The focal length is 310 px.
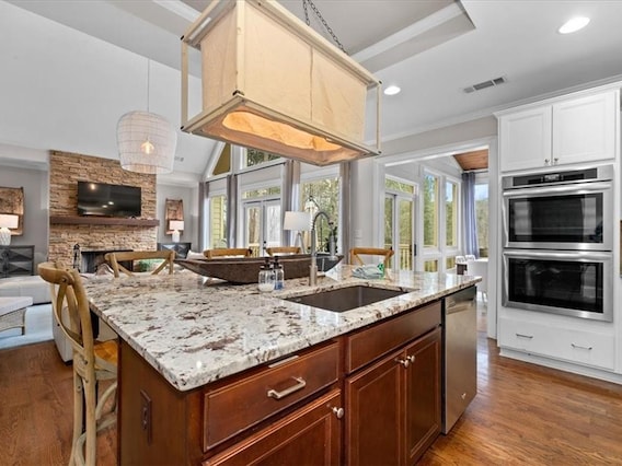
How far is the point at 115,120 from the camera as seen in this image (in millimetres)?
6188

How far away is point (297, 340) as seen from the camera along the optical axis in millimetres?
865

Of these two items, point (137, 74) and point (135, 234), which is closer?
point (137, 74)

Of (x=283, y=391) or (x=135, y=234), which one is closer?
(x=283, y=391)

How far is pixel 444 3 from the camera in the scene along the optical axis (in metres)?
2.26

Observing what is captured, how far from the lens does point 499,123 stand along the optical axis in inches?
130

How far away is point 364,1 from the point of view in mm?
2234

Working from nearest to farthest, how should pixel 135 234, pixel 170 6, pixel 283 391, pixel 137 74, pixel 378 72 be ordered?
pixel 283 391
pixel 170 6
pixel 378 72
pixel 137 74
pixel 135 234

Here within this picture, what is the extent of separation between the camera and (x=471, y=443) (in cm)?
187

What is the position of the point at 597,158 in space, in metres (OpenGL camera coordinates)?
(2.45, 0.64, -2.76)

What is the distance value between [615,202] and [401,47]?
2201 mm

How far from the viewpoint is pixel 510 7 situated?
6.87 feet

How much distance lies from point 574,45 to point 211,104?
2.96m

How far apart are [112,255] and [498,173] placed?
3648mm

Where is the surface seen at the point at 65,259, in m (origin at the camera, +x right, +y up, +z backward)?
(-5.33, -0.58, -6.43)

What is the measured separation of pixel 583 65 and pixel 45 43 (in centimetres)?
663

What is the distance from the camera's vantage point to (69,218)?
6.38m

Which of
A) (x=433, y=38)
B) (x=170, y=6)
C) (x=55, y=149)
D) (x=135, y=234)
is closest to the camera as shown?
(x=170, y=6)

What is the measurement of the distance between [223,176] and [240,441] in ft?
25.6

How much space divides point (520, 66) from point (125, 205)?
25.7 feet

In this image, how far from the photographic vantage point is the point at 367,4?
2259 mm

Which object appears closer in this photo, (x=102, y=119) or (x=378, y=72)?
(x=378, y=72)

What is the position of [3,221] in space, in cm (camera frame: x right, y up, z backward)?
(-651, 24, -623)
